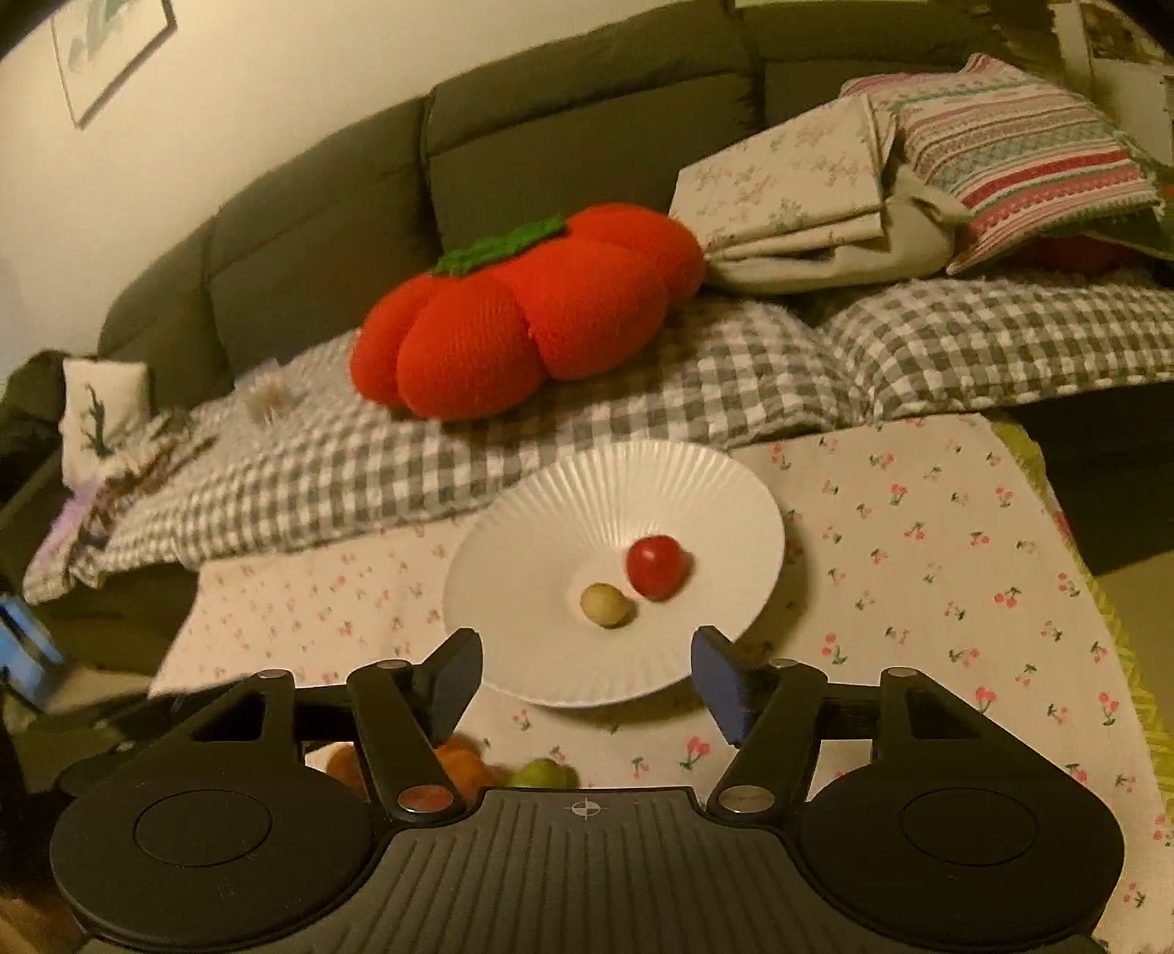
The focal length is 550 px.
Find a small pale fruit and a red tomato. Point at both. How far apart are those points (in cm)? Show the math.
Small pale fruit: pixel (601, 601), depth: about 32.3 cm
Red tomato: pixel (658, 564), depth: about 32.3 cm
Offset in the image plane: about 4.0 cm
Depth offset = 32.3 - 32.3 = 0.0 cm
Total distance = sqrt(offset in the image plane^2 + depth offset^2) = sqrt(4.0^2 + 0.0^2) = 4.0 cm
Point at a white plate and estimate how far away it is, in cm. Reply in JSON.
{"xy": [560, 531], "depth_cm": 38.6}
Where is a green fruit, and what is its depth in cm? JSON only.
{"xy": [544, 773], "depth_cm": 24.8}
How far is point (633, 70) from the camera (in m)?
0.66
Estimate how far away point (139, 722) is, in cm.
17.1
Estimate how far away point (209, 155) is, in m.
0.90
